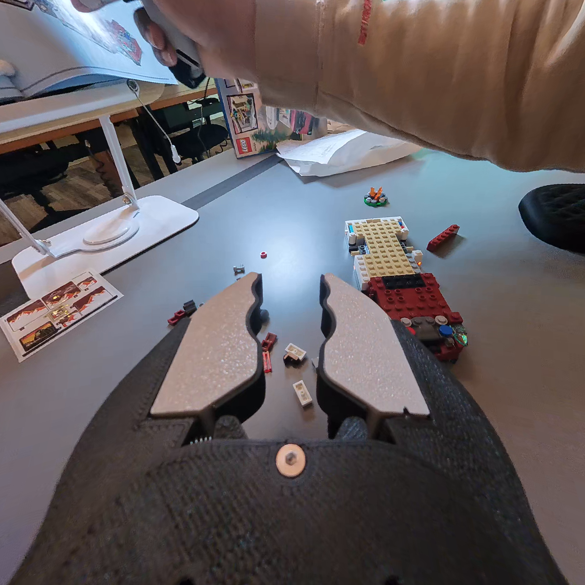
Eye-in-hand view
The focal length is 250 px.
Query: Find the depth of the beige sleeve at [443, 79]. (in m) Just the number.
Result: 0.200
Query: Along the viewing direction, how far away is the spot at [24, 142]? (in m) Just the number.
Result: 1.029
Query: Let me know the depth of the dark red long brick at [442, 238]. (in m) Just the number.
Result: 0.268
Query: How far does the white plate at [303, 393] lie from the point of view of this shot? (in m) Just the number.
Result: 0.172
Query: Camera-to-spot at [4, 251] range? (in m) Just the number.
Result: 0.368
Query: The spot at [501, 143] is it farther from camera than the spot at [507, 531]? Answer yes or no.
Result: Yes
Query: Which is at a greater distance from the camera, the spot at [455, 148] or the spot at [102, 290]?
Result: spot at [102, 290]
